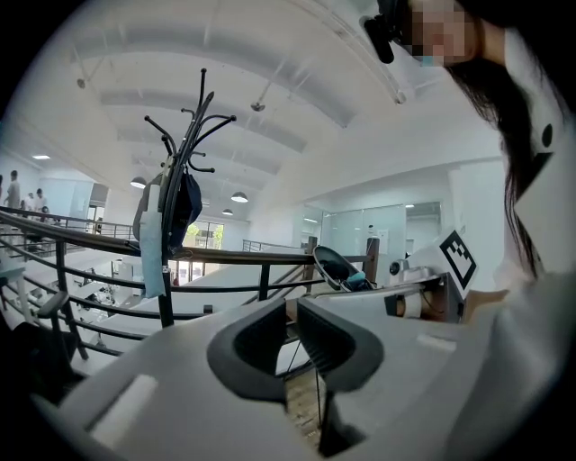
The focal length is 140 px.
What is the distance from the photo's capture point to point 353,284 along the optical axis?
814 millimetres

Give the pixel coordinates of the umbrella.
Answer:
(153, 243)

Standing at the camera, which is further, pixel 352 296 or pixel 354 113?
pixel 354 113

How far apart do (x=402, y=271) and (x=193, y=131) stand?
2.347ft

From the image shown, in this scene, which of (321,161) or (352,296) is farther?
(321,161)

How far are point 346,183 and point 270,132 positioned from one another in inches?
84.52

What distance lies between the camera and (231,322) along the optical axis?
6.2 cm

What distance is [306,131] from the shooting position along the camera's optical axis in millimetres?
2651

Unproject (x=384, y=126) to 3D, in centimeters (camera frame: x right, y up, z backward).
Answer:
(157.6, 174.8, -163.7)

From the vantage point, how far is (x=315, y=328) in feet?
0.247

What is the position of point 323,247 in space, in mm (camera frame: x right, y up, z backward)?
(283, -127, -1105)

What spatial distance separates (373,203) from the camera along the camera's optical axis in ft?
11.732

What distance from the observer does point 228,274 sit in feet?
6.331

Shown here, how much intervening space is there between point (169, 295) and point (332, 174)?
2914 millimetres

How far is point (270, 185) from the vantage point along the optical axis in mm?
4784

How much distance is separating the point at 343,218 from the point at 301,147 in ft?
8.922

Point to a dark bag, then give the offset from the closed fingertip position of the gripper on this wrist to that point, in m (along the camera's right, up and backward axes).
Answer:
(185, 201), offset (-0.370, 0.161, -0.293)

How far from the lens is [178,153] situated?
0.359 metres

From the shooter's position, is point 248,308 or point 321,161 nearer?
point 248,308
